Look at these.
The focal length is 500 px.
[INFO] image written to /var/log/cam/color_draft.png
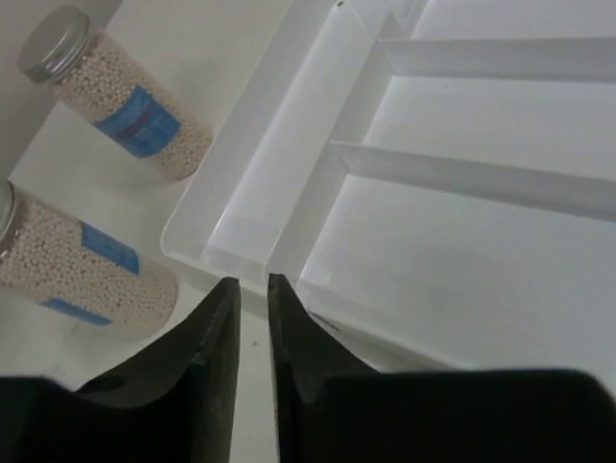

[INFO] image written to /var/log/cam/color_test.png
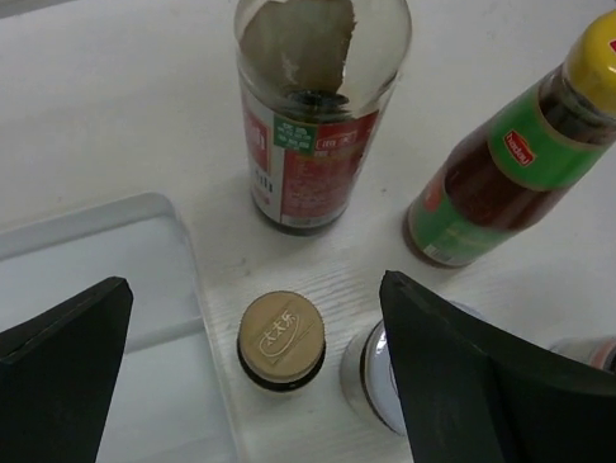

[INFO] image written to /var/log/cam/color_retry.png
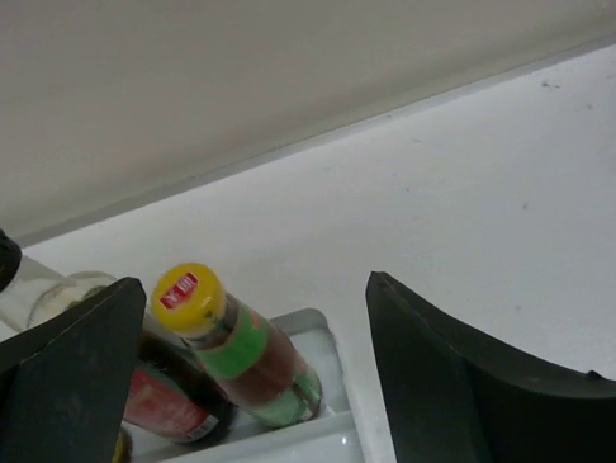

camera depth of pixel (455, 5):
442 millimeters.
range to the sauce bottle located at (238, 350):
247 millimeters.
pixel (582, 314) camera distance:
364 millimeters.
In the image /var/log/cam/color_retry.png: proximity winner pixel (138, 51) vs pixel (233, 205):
Pixel (138, 51).
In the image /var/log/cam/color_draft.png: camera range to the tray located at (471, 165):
265 millimeters.
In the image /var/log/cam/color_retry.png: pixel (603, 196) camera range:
407 millimeters.
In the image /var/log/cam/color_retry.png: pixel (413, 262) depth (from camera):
415 millimeters.
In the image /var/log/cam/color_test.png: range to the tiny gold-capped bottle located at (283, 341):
163 millimeters.
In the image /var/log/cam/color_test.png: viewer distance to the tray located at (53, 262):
308 millimeters.
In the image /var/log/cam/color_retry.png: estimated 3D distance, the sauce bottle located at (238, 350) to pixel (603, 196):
323 millimeters.
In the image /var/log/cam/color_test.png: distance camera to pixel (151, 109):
346 millimeters.
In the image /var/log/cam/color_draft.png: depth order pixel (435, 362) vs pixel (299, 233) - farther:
Pixel (299, 233).
